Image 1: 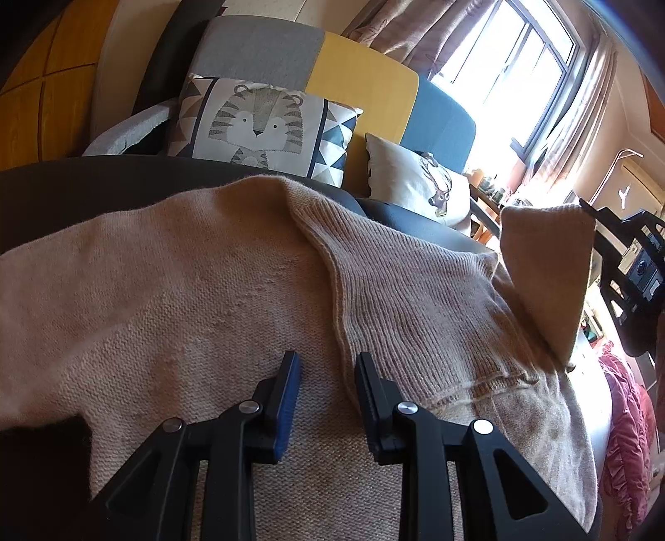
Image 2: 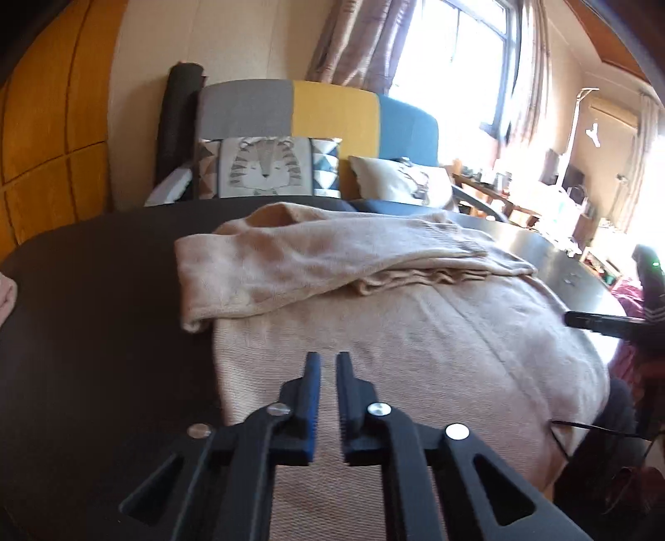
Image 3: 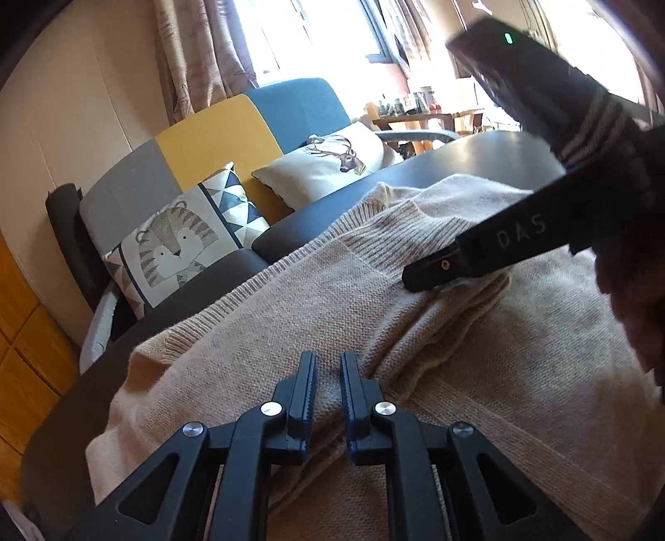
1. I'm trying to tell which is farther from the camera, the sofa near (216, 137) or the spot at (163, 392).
sofa near (216, 137)
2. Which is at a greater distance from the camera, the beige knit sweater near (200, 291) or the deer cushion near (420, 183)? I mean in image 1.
deer cushion
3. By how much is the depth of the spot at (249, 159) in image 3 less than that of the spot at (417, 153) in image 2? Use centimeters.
26.8
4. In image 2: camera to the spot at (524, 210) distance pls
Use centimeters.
110.8
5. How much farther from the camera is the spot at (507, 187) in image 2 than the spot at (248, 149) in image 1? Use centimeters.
67.6
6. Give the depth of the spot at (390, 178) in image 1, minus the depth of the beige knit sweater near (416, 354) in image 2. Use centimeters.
52.1
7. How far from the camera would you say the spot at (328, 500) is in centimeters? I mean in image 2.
9.5
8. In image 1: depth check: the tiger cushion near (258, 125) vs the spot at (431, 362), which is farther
tiger cushion near (258, 125)
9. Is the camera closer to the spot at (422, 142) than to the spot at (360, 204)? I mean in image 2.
no
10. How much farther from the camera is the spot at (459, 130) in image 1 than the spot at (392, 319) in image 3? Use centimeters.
68.1
